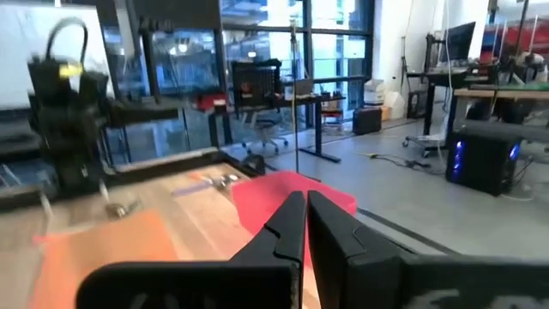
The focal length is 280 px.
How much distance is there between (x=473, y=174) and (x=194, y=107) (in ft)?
8.926

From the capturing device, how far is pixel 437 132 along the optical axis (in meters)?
3.834

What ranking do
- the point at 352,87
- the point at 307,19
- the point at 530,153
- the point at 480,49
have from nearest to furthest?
the point at 530,153
the point at 480,49
the point at 307,19
the point at 352,87

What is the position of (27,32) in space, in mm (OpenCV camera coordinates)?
(-2177, -1060, 2375)

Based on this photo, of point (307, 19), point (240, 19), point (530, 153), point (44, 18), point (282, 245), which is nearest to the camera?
point (282, 245)

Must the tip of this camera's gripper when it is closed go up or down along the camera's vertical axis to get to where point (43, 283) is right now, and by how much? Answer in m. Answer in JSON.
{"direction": "down", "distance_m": 0.115}

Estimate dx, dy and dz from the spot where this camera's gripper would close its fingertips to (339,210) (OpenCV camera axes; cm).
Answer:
(0.7, -0.2, -2.5)

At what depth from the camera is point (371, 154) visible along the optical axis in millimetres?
3629

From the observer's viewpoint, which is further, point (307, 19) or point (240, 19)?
point (307, 19)

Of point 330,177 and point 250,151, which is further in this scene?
point 250,151

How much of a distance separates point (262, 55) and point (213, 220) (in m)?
3.976

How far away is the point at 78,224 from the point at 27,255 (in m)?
0.089

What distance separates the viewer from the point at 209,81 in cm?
373.8

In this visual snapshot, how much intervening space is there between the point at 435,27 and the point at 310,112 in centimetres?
297.3

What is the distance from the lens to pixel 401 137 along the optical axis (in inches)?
169.74

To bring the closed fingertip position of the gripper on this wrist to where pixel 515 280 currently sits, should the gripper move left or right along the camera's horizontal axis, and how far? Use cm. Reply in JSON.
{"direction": "right", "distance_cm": 1.9}

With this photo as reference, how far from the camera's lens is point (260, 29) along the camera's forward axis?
4061mm

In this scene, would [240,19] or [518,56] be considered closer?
[518,56]

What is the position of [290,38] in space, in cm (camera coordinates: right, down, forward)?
(16.4, -183.6, 435.1)

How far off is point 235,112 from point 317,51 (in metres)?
2.967

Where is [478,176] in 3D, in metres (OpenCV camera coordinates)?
(1.783, 0.188, 2.482)

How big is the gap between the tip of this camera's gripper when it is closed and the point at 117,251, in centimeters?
38.0

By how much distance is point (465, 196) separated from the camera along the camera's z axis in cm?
240.6

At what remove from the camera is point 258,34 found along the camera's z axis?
4047 millimetres

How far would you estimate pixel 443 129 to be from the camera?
372.0cm

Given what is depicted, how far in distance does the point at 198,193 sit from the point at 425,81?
137.00 inches

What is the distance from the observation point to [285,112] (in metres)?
4.059
